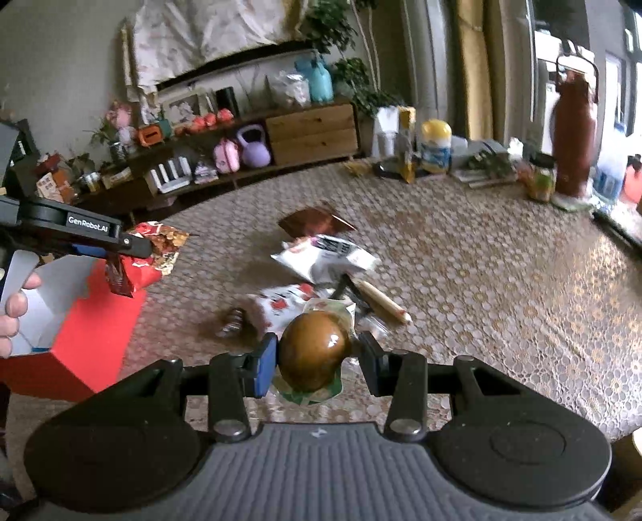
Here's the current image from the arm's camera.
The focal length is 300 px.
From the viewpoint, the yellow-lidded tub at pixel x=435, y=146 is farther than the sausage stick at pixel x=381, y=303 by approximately 20.6 cm.
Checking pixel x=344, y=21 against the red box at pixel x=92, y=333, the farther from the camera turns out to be pixel x=344, y=21.
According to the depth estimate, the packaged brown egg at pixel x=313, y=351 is 12.2 cm from the camera.
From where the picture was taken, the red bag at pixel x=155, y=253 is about 25.2 cm away.
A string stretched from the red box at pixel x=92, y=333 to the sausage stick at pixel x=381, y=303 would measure 35.4 cm.
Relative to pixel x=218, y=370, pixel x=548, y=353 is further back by 15.9 cm.
